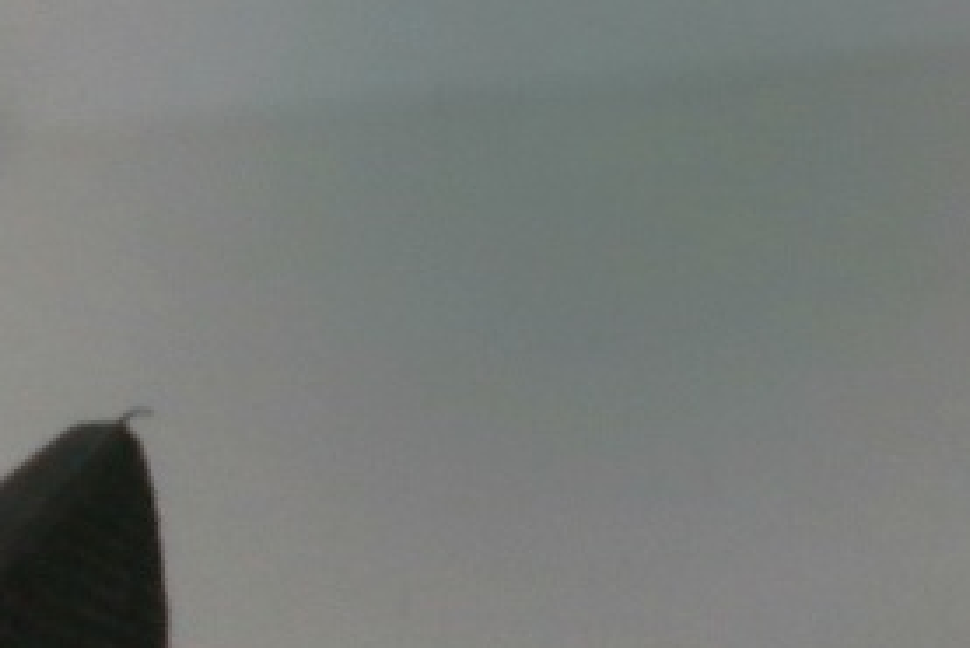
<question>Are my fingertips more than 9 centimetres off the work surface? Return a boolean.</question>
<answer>true</answer>
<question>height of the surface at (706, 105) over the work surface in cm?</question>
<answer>The surface at (706, 105) is 0.0 centimetres above the work surface.</answer>
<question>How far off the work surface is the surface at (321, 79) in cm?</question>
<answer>The surface at (321, 79) is 1.5 centimetres above the work surface.</answer>
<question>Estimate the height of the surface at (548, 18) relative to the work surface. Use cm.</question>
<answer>The surface at (548, 18) is 3.3 centimetres above the work surface.</answer>
